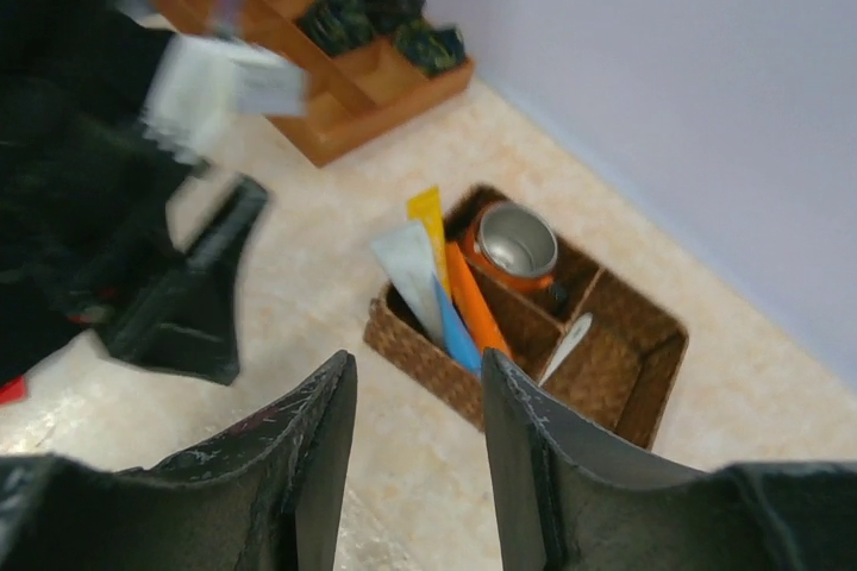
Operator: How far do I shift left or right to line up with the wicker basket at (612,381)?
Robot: That's 0.194 meters right.
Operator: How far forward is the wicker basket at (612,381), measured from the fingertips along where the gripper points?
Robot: Estimated 0.195 meters.
